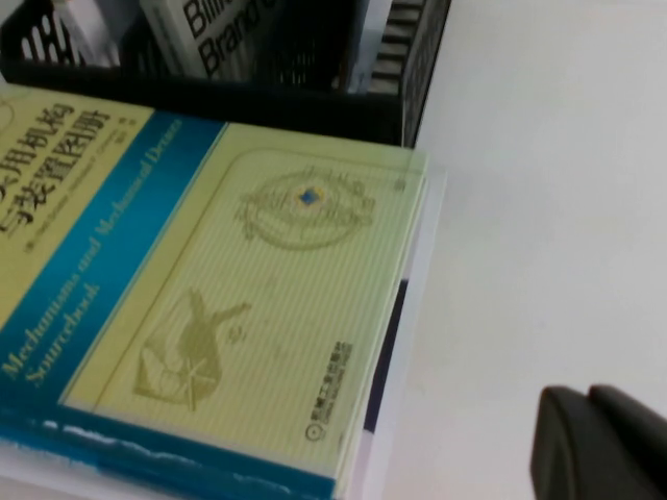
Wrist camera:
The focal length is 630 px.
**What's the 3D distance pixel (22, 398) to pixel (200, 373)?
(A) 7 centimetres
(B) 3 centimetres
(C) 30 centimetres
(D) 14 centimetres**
(A)

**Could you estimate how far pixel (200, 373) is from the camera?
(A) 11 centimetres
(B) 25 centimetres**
(B)

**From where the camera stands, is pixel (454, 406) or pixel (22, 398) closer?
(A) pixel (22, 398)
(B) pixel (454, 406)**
(A)

